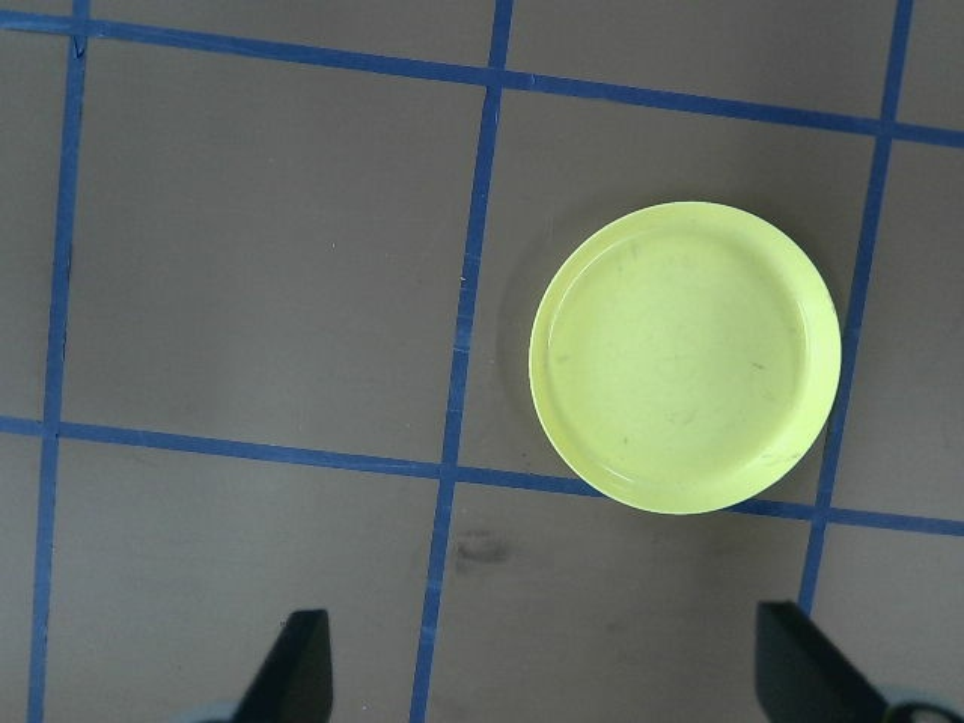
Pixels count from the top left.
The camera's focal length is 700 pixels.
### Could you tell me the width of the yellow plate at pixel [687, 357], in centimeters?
Around 18.7 centimeters across.

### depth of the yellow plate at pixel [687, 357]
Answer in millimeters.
The depth is 427 millimeters.

